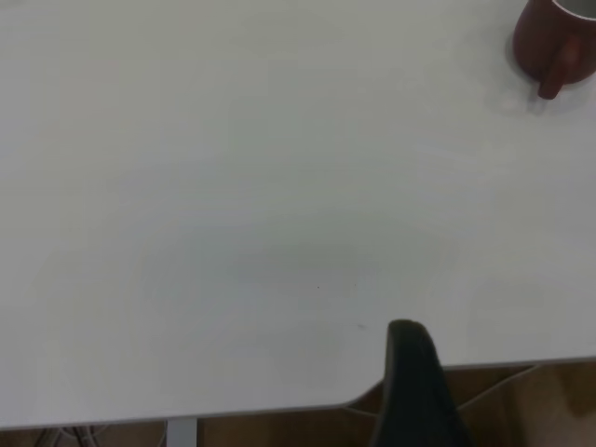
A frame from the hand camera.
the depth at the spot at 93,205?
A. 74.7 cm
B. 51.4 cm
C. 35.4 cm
B
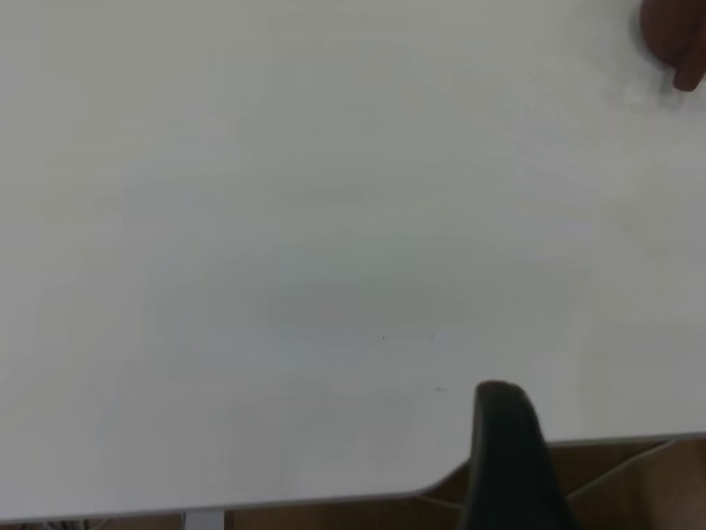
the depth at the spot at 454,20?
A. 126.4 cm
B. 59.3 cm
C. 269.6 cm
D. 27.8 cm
B
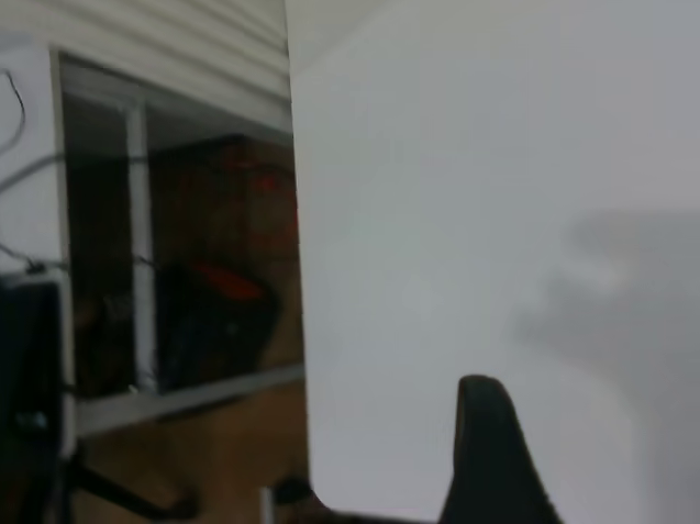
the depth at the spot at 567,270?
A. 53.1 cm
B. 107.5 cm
A
